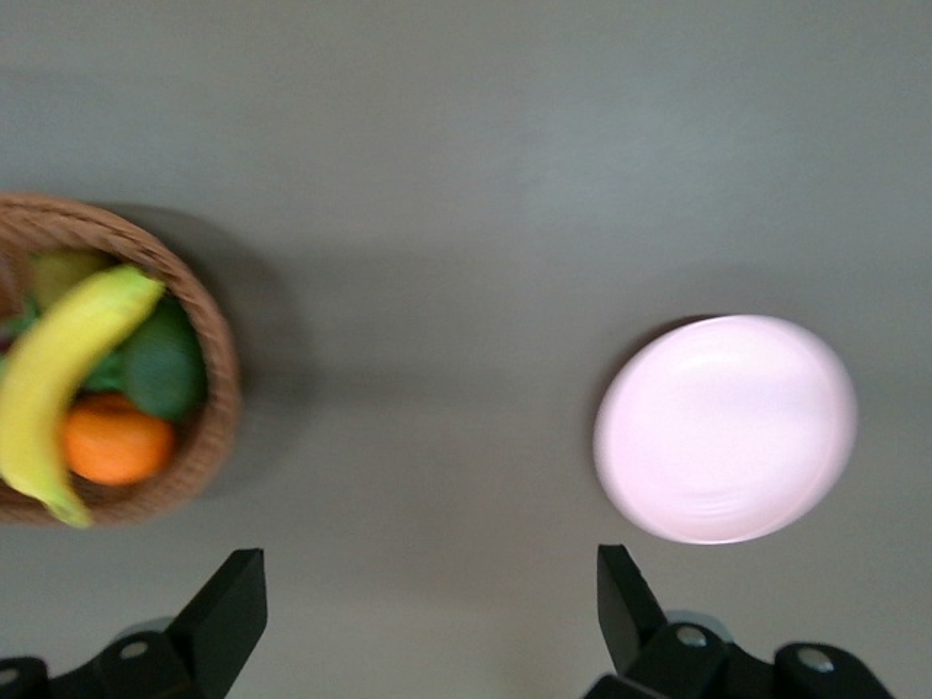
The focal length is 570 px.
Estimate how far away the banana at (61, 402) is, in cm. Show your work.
Physical span ≈ 16.2 cm
Opposite edges: (32, 496), (102, 271)
Apparent span = √((102 - 32)² + (496 - 271)²) = 236 px
Depth = focal length × physical span / apparent span = 570 × 16.2 / 236 = 39.1 cm
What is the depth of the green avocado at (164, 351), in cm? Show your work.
Physical span ≈ 8.6 cm
Opposite edges: (164, 297), (164, 418)
Apparent span = 418 - 297 = 121 px
Depth = focal length × physical span / apparent span = 570 × 8.6 / 121 = 40.5 cm
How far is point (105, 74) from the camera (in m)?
0.410
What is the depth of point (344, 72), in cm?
40.9
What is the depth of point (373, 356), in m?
0.460
